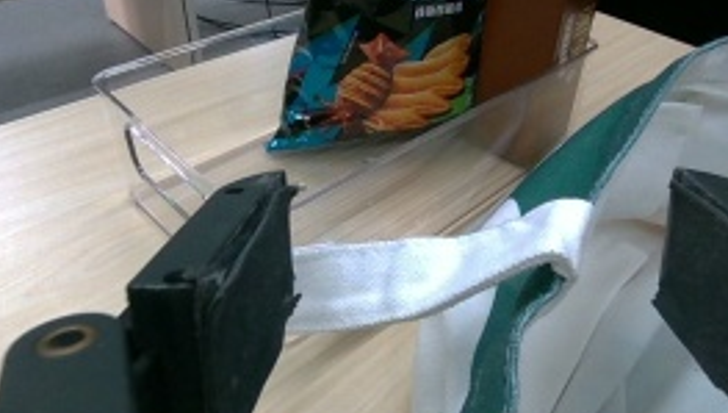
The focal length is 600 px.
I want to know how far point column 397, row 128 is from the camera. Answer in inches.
~14.9 inches
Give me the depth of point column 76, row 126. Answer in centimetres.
~42.3 centimetres
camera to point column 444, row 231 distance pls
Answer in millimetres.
~344 millimetres
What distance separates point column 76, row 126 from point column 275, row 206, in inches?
~15.0 inches
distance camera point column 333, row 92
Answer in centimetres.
~35.8 centimetres
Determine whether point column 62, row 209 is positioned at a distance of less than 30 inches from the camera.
yes
